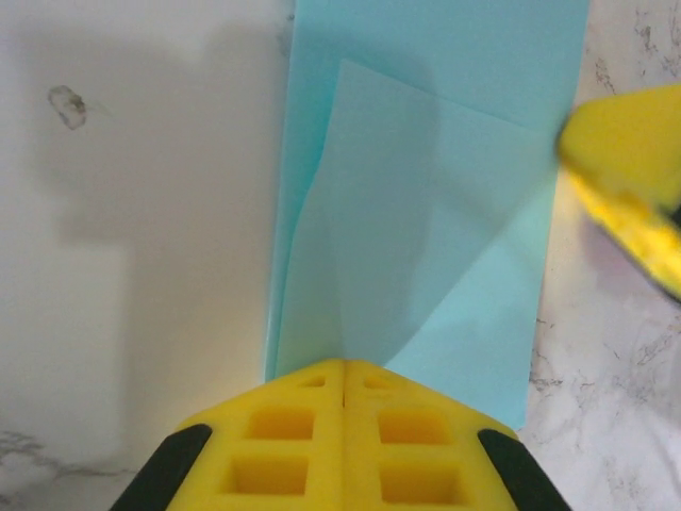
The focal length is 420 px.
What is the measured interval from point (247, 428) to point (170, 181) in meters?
0.04

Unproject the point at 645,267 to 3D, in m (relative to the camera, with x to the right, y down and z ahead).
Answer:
(0.102, 0.005, 0.137)

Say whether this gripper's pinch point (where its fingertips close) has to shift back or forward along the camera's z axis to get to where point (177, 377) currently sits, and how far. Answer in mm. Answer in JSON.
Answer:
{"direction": "back", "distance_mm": 24}

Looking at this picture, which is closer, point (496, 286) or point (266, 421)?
point (266, 421)

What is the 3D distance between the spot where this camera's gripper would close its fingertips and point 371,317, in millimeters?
16

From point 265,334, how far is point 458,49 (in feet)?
0.25

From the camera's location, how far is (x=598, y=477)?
213 mm

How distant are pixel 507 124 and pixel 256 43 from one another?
7.2cm

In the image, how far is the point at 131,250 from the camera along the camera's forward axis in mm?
63

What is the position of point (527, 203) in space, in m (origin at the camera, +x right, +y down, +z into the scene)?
(0.056, -0.015, 0.123)

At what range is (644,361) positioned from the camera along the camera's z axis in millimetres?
218

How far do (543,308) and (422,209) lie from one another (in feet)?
0.24

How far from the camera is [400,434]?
0.07 meters

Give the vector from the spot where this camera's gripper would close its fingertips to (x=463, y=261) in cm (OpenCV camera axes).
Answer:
(3.2, -2.8, 1.6)

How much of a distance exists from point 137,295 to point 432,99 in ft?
0.24

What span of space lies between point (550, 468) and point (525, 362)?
6.8cm

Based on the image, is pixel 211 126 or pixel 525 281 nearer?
pixel 211 126

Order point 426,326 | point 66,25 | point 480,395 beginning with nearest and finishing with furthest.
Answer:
point 66,25
point 426,326
point 480,395

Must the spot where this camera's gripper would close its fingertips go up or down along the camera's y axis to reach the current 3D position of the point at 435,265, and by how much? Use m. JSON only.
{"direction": "up", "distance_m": 0.027}

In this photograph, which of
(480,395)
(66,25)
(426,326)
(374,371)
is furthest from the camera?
(480,395)

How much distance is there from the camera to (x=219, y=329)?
74 mm

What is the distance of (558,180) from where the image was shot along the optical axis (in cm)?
13.1

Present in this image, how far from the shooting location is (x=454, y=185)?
10.3 cm

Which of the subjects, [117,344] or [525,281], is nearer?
[117,344]

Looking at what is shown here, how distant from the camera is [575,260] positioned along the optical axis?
14.8 centimetres

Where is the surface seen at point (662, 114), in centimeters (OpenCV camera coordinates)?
(8.0, -3.4, 10.2)

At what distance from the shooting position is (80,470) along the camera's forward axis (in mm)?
65
